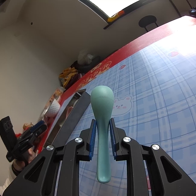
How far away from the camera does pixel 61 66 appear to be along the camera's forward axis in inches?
49.57

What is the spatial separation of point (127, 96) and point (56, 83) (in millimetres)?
1117

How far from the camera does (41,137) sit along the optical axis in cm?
55.8

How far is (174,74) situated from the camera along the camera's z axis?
12.5 cm

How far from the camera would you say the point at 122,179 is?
86 millimetres

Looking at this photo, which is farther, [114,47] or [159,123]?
[114,47]

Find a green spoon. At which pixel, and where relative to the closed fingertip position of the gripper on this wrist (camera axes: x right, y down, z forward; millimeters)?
[102, 108], offset (-1, -25, -6)

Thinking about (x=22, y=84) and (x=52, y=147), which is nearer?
(x=52, y=147)

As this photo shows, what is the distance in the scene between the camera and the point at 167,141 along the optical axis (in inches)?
3.15

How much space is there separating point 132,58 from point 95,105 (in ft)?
0.846

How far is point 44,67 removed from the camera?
3.451 feet

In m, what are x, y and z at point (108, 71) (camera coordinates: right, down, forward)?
(0.044, -0.111, 0.373)

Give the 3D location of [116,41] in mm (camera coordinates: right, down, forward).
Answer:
(227, -734, 1045)

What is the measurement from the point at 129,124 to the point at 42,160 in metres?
0.135

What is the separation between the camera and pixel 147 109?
0.443 ft

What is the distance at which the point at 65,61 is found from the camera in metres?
1.350

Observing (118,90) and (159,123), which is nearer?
(159,123)

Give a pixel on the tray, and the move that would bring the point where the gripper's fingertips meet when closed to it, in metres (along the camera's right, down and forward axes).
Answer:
(72,119), offset (-0.086, 0.025, 0.145)

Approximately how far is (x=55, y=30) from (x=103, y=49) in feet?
2.791
